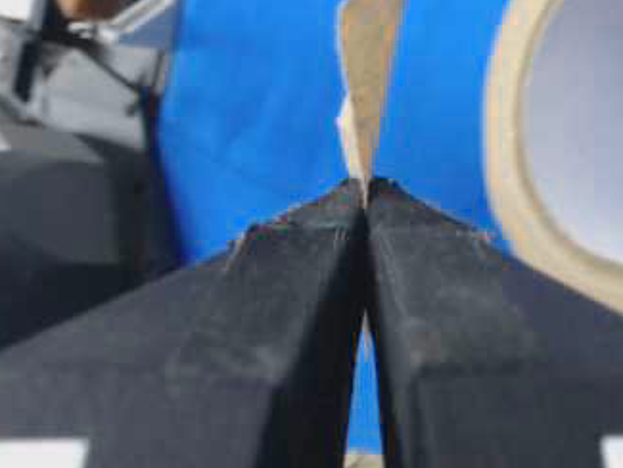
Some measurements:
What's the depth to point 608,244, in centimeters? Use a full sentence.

Relative to the camera, point 608,244 sits at a depth of 29 cm.

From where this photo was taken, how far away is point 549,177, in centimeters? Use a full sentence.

Along the camera's viewing axis, point 549,177 is 31 cm out.

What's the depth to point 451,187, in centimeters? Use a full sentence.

Point 451,187 sits 40 cm from the camera.

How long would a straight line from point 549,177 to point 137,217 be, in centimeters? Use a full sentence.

The vector from point 549,177 to point 137,217 has a length of 29 cm.

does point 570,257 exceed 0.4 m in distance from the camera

No.

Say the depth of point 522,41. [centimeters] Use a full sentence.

Point 522,41 has a depth from the camera of 31 cm.

